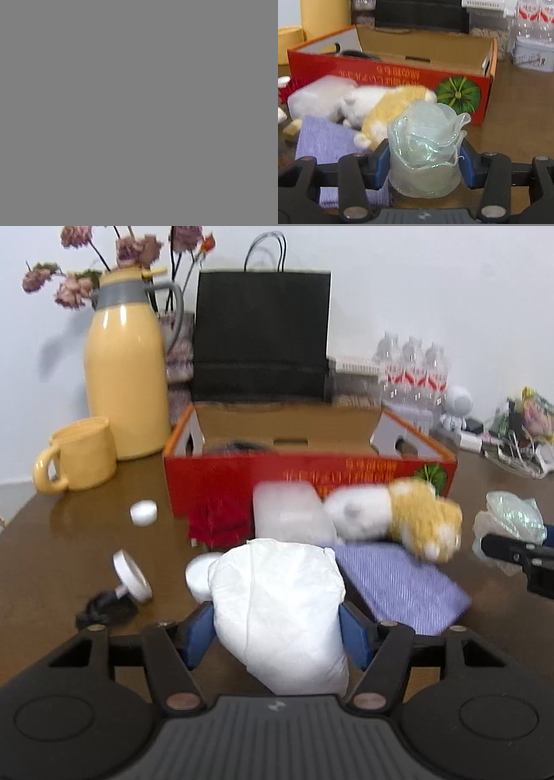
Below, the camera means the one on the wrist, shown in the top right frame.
Operator: In this picture, how far from the camera is pixel x=500, y=198?
Robot: 6.5 centimeters
Operator: Quick one: depth of pixel x=423, y=83?
Robot: 28.9 centimeters
Operator: Which of these two is further from the camera: the tabletop seen at x=553, y=115, pixel x=292, y=123?
Robot: the tabletop seen at x=553, y=115
Operator: Who is nearer to the camera, pixel x=389, y=10 or pixel x=501, y=204?
Robot: pixel x=501, y=204
Operator: Estimate depth: pixel x=280, y=90.
Robot: 32.1 centimeters
Operator: Estimate the distance from the camera to pixel x=359, y=104.
Robot: 26.2 centimeters
